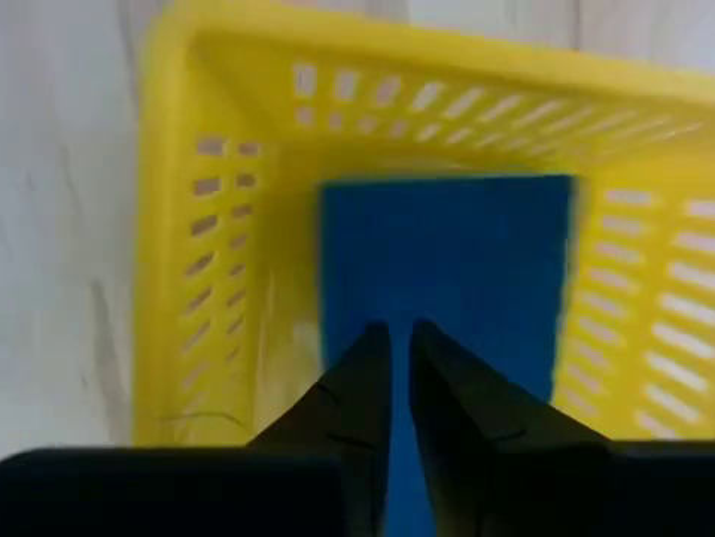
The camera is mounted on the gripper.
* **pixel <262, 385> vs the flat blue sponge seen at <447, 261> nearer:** The flat blue sponge seen at <447, 261>
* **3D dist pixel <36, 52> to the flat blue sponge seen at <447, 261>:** 4.5 inches
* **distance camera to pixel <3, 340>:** 5.5 inches
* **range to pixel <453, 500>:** 3.0 inches
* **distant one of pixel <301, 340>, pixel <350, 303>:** Pixel <301, 340>
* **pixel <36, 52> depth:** 4.7 inches
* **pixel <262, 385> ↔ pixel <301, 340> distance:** 0.7 inches
